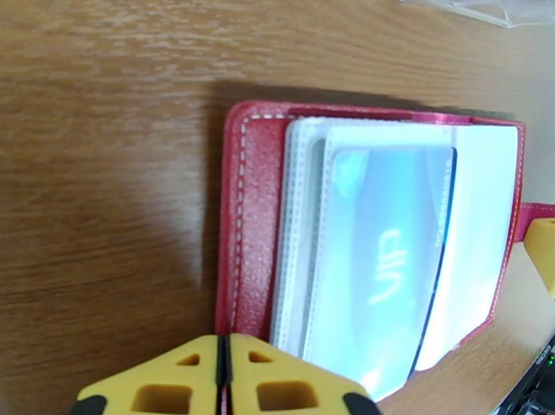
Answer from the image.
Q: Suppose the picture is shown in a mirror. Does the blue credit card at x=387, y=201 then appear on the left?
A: yes
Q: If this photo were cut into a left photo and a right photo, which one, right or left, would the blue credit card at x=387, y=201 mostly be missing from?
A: left
